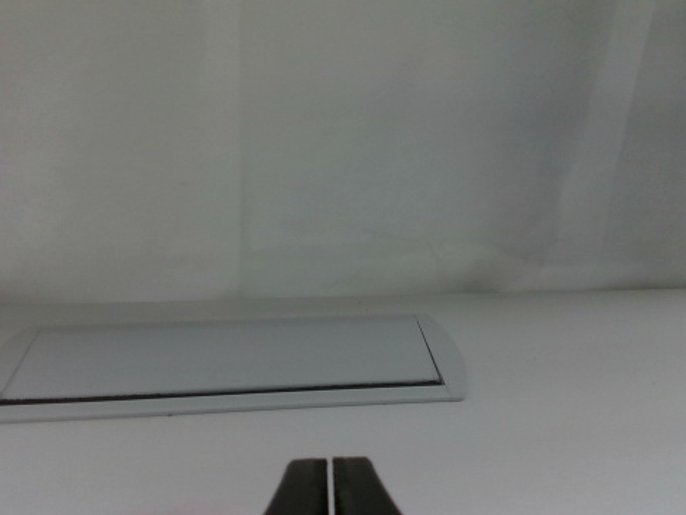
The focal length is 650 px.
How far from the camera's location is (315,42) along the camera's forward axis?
49.1 centimetres

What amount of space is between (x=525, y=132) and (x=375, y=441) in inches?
11.40

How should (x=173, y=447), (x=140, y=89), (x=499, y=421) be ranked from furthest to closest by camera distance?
1. (x=140, y=89)
2. (x=499, y=421)
3. (x=173, y=447)

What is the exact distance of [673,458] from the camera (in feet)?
1.33

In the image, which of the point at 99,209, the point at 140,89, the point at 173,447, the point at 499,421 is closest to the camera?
the point at 173,447

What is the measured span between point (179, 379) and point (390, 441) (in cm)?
15.9

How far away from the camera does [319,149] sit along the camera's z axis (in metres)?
0.53

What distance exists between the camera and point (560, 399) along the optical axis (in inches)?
18.00

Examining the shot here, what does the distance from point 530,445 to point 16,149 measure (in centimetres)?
43.6

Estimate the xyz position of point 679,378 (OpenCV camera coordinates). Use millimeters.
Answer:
(251, 90, 482)

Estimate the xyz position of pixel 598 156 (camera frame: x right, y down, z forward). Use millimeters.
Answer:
(220, -87, 558)

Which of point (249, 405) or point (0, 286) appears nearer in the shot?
point (249, 405)

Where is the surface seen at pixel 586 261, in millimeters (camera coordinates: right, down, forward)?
(229, 3, 606)

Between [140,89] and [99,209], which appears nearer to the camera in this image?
[140,89]

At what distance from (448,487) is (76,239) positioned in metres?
0.36

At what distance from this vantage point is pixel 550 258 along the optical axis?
0.60 meters

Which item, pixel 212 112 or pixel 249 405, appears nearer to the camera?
pixel 249 405

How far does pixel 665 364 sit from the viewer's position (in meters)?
0.50

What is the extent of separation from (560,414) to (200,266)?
317 mm

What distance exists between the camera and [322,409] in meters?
0.44

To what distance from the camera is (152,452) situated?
39.7 cm

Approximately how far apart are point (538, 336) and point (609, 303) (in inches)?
4.02

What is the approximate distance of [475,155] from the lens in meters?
0.55
